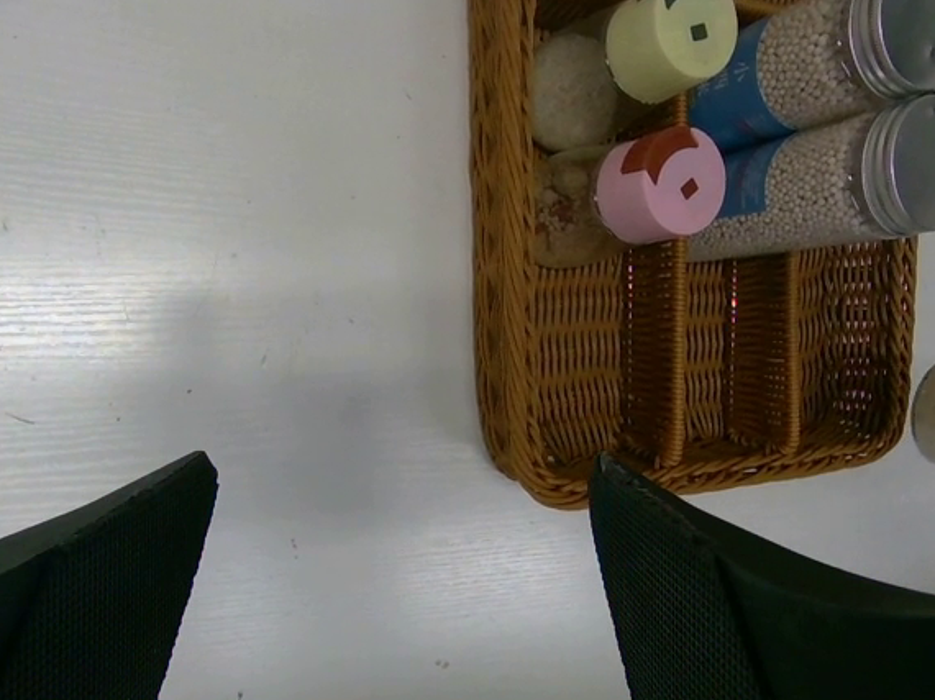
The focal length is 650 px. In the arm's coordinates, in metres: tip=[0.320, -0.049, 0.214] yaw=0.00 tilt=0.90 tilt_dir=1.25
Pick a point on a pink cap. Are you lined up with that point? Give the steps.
Pink cap: at (661, 182)
Going straight down, the gripper lands at: (275, 404)
Error right in the image ≈ 0.146 m
Error up in the image ≈ 0.099 m
Image right, in the arm's axes = (cos(yaw), sin(yaw)) = (cos(0.00), sin(0.00)) = (1.000, 0.000)
Image up, in the arm's axes = (-sin(yaw), cos(yaw)) = (0.000, 1.000)
Move = error right × image right + error up × image up = 0.146 × (1.000, 0.000) + 0.099 × (0.000, 1.000) = (0.146, 0.099) m
New position = tip + move = (0.320, -0.049) + (0.146, 0.099) = (0.466, 0.050) m
Length of the move = √(0.146² + 0.099²) = 0.176 m
Lined up (within 0.02 m)? 0.176 ≥ 0.02, so no
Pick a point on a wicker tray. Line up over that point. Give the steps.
Wicker tray: at (730, 374)
Going straight down, the gripper lands at: (275, 404)
Error right in the image ≈ 0.296 m
Error up in the image ≈ 0.014 m
Image right, in the arm's axes = (cos(yaw), sin(yaw)) = (cos(0.00), sin(0.00)) = (1.000, 0.000)
Image up, in the arm's axes = (-sin(yaw), cos(yaw)) = (0.000, 1.000)
Move = error right × image right + error up × image up = 0.296 × (1.000, 0.000) + 0.014 × (0.000, 1.000) = (0.296, 0.014) m
New position = tip + move = (0.320, -0.049) + (0.296, 0.014) = (0.616, -0.035) m
Length of the move = √(0.296² + 0.014²) = 0.296 m
Already lined up (within 0.02 m)? 0.296 ≥ 0.02, so no
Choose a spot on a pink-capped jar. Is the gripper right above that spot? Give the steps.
Pink-capped jar: at (611, 199)
Going straight down, the gripper lands at: (275, 404)
Error right in the image ≈ 0.136 m
Error up in the image ≈ 0.096 m
Image right, in the arm's axes = (cos(yaw), sin(yaw)) = (cos(0.00), sin(0.00)) = (1.000, 0.000)
Image up, in the arm's axes = (-sin(yaw), cos(yaw)) = (0.000, 1.000)
Move = error right × image right + error up × image up = 0.136 × (1.000, 0.000) + 0.096 × (0.000, 1.000) = (0.136, 0.096) m
New position = tip + move = (0.320, -0.049) + (0.136, 0.096) = (0.456, 0.047) m
Length of the move = √(0.136² + 0.096²) = 0.166 m
Lined up (within 0.02 m)? 0.166 ≥ 0.02, so no
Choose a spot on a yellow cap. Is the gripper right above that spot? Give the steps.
Yellow cap: at (670, 38)
Going straight down, the gripper lands at: (275, 404)
Error right in the image ≈ 0.148 m
Error up in the image ≈ 0.159 m
Image right, in the arm's axes = (cos(yaw), sin(yaw)) = (cos(0.00), sin(0.00)) = (1.000, 0.000)
Image up, in the arm's axes = (-sin(yaw), cos(yaw)) = (0.000, 1.000)
Move = error right × image right + error up × image up = 0.148 × (1.000, 0.000) + 0.159 × (0.000, 1.000) = (0.148, 0.159) m
New position = tip + move = (0.320, -0.049) + (0.148, 0.159) = (0.468, 0.110) m
Length of the move = √(0.148² + 0.159²) = 0.217 m
Lined up (within 0.02 m)? 0.217 ≥ 0.02, so no
